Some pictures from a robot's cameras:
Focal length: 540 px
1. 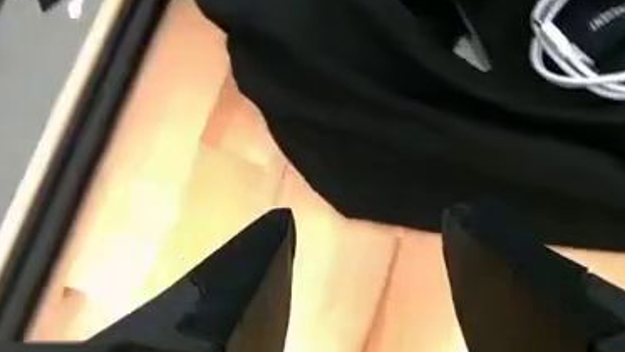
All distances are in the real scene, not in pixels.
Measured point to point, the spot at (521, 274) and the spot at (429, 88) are eight inches apart.
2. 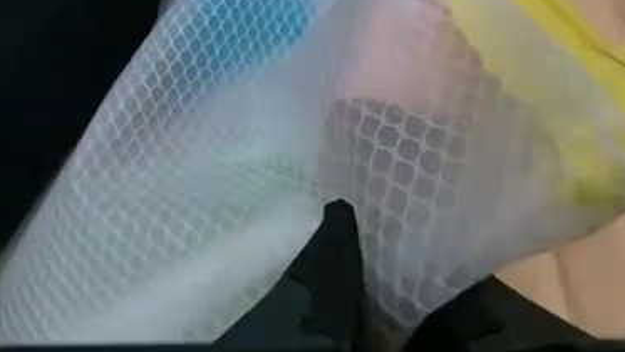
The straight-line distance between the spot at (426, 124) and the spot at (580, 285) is seven inches.
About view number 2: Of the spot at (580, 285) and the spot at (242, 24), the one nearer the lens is the spot at (242, 24).
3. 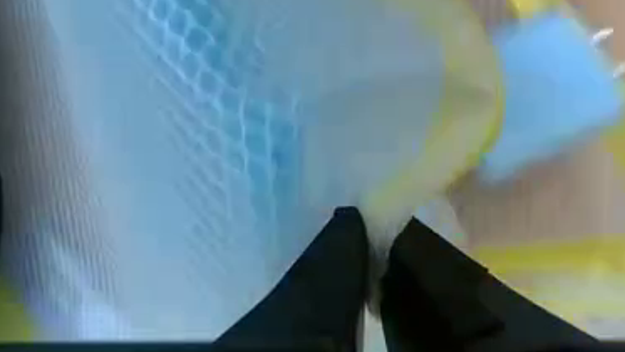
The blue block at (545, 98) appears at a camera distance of seven inches.
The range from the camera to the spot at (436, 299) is three inches.
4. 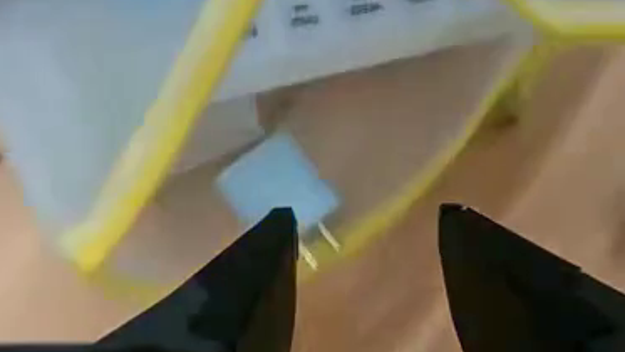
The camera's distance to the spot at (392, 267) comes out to ten inches.
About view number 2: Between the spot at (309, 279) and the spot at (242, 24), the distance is five inches.
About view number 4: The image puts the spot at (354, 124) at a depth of eleven inches.
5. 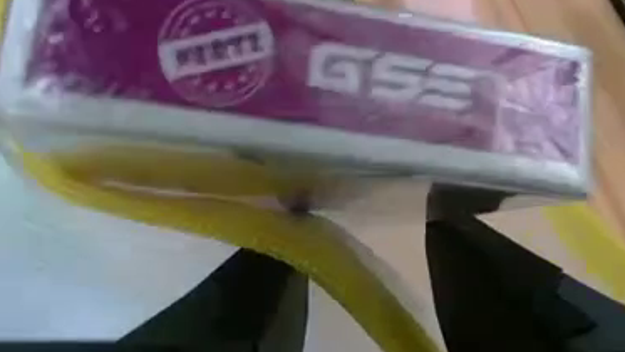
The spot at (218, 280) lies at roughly three inches from the camera.
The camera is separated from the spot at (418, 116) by two inches.
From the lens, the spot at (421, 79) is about two inches away.
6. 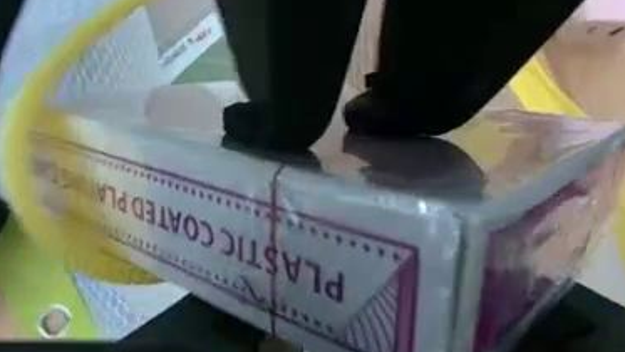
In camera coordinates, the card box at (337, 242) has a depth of two inches.
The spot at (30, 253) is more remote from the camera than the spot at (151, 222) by six inches.
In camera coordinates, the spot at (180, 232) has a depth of three inches.
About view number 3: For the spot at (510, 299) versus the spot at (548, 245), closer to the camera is the spot at (510, 299).
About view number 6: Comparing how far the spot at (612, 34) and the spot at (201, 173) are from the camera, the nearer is the spot at (201, 173).
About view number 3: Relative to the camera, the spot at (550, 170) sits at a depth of eight inches.
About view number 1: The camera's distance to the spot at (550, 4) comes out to eleven inches.
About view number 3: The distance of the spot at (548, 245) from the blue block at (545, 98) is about two inches.
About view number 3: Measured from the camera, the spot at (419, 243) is three inches away.
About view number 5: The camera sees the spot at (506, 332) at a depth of three inches.
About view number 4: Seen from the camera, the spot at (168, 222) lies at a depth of ten inches.
